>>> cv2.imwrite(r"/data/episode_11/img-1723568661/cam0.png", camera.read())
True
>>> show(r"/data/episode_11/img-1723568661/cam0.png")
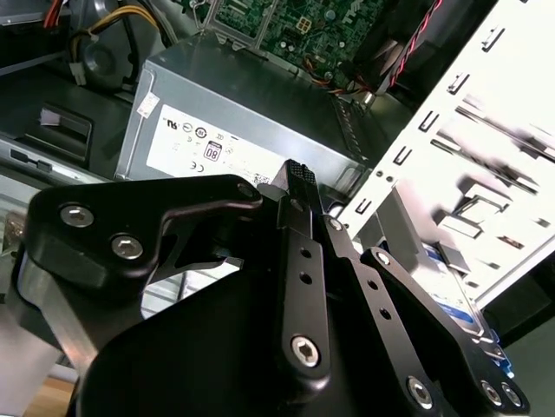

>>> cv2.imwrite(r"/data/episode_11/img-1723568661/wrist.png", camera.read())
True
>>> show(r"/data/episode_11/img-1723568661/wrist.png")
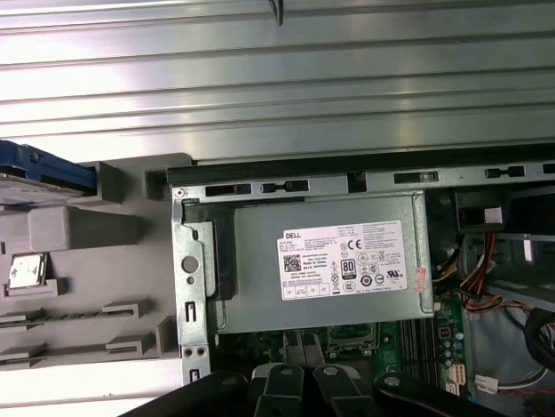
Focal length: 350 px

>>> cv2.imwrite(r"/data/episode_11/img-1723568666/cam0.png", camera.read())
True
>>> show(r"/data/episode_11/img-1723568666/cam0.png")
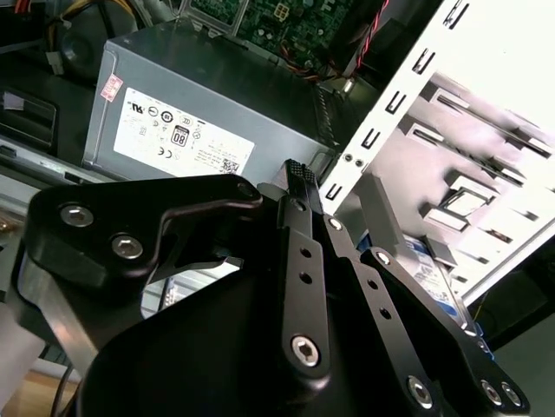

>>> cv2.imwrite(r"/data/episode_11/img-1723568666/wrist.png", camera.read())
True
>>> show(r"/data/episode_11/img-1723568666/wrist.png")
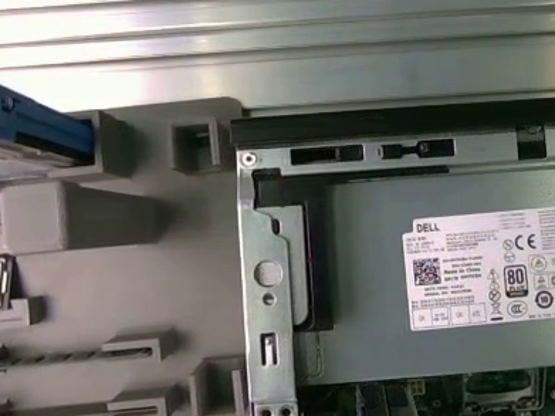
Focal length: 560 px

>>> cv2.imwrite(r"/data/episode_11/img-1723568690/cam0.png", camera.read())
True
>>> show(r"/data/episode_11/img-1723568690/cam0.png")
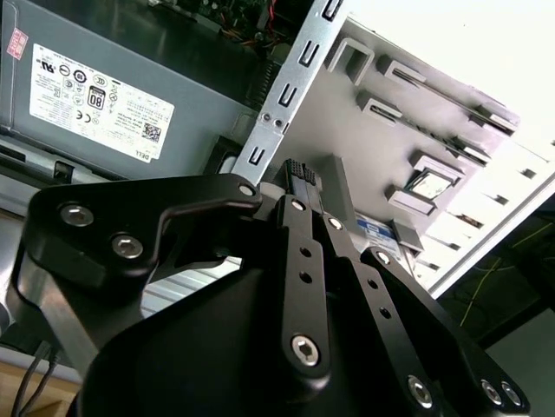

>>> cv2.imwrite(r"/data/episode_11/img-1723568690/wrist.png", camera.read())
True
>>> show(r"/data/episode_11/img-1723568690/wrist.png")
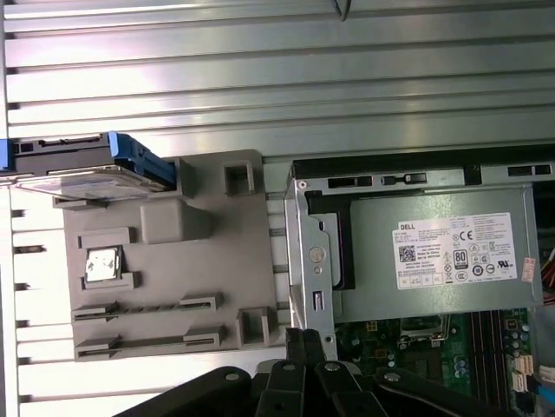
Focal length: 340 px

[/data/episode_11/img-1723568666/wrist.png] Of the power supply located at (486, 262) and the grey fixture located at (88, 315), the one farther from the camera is the grey fixture.
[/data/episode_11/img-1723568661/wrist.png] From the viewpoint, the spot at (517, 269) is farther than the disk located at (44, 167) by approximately 10.3 centimeters.
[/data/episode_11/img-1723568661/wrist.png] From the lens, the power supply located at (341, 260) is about 21.6 centimeters away.
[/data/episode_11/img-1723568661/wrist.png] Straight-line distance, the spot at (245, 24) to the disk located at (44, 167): 25.6 centimeters.
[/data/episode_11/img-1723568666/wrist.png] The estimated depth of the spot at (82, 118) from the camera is 34.8 centimeters.
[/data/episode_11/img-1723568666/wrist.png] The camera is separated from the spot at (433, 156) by 20.2 centimeters.
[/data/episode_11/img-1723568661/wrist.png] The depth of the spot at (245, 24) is 38.7 centimeters.
